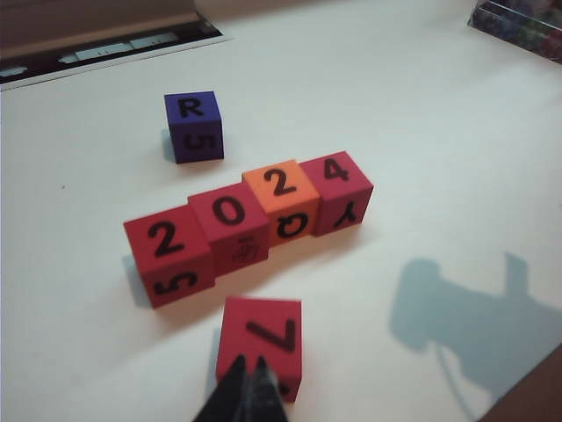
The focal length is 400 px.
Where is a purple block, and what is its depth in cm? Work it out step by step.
Location: (194, 126)
Opposite edges: (191, 93), (198, 161)
Apparent span = sqrt((198 - 191)^2 + (161 - 93)^2) = 68 px
Actual span: about 6.8 cm
Distance = focal length * actual span / apparent span = 400 * 6.8 / 68 = 40.0 cm
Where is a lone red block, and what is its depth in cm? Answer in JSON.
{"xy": [261, 344], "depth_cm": 24.3}
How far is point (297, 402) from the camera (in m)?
0.270
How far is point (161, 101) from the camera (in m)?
0.482
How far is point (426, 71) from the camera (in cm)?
57.9
